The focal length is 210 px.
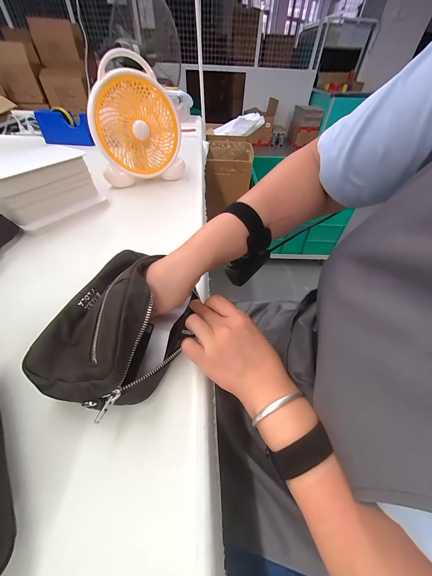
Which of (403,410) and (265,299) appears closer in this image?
(403,410)

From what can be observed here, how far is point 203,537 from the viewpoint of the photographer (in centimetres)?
16.6

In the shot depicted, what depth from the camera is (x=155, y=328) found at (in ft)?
0.862

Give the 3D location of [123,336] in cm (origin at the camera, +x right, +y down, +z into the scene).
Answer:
(-8.3, 4.4, 19.2)

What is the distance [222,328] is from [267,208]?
153 mm

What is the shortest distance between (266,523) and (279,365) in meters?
0.228

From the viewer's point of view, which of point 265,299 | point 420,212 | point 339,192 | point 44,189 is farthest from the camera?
point 265,299

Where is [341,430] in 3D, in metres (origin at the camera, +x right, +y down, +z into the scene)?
(0.088, 0.100, 0.150)

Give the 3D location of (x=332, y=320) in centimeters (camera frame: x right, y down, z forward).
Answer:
(10.1, 2.8, 18.6)

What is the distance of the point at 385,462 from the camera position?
119 millimetres

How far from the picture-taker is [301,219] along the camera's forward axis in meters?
0.277

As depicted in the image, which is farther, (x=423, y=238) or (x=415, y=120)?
(x=415, y=120)

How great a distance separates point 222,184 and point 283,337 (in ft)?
3.852

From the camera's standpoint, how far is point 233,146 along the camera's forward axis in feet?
4.532

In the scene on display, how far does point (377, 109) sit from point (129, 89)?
54.9 centimetres

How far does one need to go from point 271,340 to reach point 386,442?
11.25 inches

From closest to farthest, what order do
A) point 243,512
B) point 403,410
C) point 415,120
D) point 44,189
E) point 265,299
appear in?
point 403,410, point 415,120, point 243,512, point 44,189, point 265,299

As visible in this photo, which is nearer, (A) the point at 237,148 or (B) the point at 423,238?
(B) the point at 423,238

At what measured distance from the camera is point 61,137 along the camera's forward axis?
2.831 feet

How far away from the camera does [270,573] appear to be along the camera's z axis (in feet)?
0.858

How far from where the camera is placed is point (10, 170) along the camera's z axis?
0.851 metres

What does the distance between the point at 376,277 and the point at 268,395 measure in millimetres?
141

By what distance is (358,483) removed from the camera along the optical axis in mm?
127
